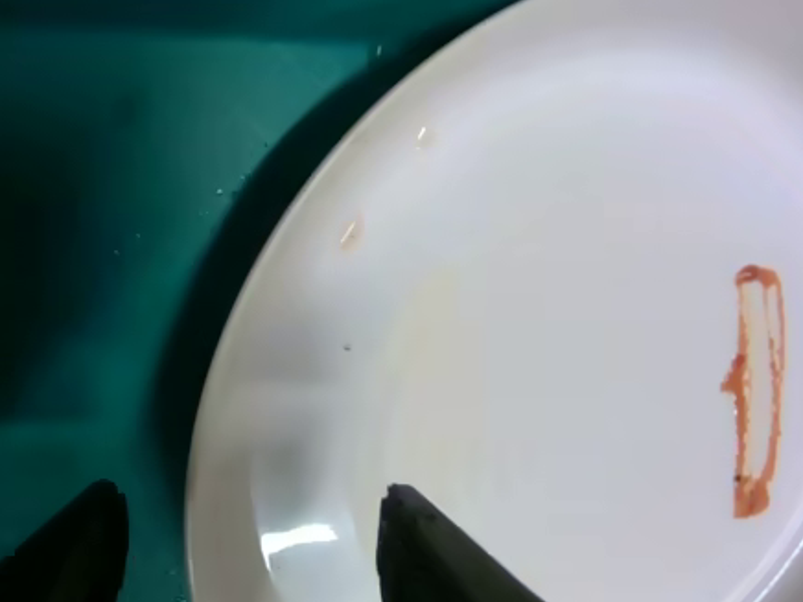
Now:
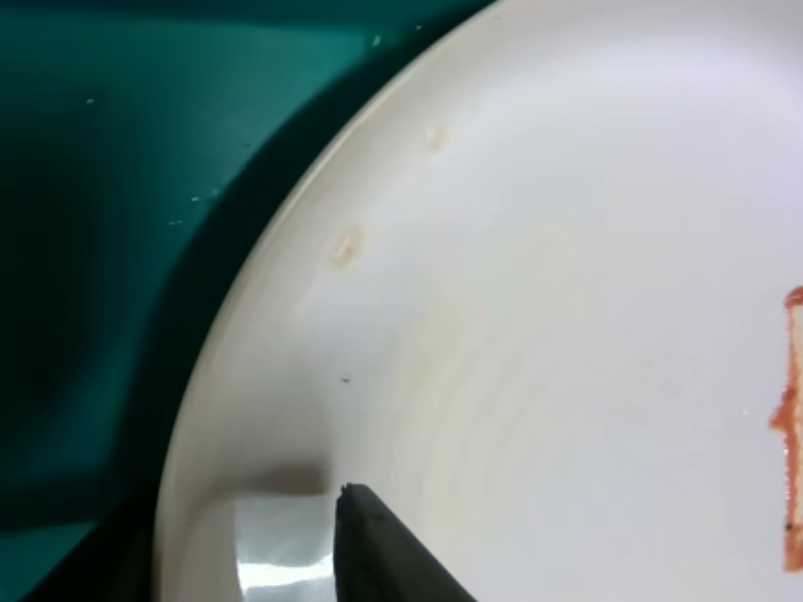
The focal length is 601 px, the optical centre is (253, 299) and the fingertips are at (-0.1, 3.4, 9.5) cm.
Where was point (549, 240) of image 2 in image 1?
[528, 227]
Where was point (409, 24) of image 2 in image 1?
[409, 38]
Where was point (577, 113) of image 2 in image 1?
[552, 116]
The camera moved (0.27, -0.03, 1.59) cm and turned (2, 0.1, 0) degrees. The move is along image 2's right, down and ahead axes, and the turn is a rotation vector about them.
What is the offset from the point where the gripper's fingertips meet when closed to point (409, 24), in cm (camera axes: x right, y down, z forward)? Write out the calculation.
Match in image 1: (409, 38)
Lens distortion: small
Corrected for the turn = (409, 38) rotated by (-2, -0.1, 0) degrees = (406, 63)
Parallax in y = 63 - 24 = 39 px
Pixels from centre = 63 - 299 = -236 px
Depth = (focal length · move down - pixels from centre · move ahead) / parallax = (601 · (-0.03) - (-236) · 1.59) / 39 = (-18.03 - (-375.24)) / 39 = 357.21 / 39 = 9.2 cm
Right of the camera = (x - centre x) · depth / focal length = (409 - 253) · 9.2 / 601 = 2.4 cm
Down from the camera = (y - centre y) · depth / focal length = (24 - 299) · 9.2 / 601 = -4.2 cm
From the fingertips = (right, down, depth) - fingertips = (2.4, -4.2, 9.2) - (-0.1, 3.4, 9.5) = (2.5, -7.6, -0.3) cm
Between the fingers? no
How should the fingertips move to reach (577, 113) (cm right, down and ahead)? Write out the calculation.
Match in image 1: (552, 116)
Lens distortion: small
Corrected for the turn = (552, 116) rotated by (-2, -0.1, 0) degrees = (548, 139)
Parallax in x = 548 - 577 = -29 px
Pixels from centre = 548 - 253 = 295 px
Depth = (focal length · move right - pixels from centre · move ahead) / parallax = (601 · 0.27 - 295 · 1.59) / (-29) = (162.27 - 469.05) / (-29) = -306.78 / (-29) = 10.6 cm
Right of the camera = (x - centre x) · depth / focal length = (577 - 253) · 10.6 / 601 = 5.7 cm
Down from the camera = (y - centre y) · depth / focal length = (113 - 299) · 10.6 / 601 = -3.3 cm
From the fingertips = (right, down, depth) - fingertips = (5.7, -3.3, 10.6) - (-0.1, 3.4, 9.5) = (5.8, -6.7, 1.1) cm
Between the fingers? no
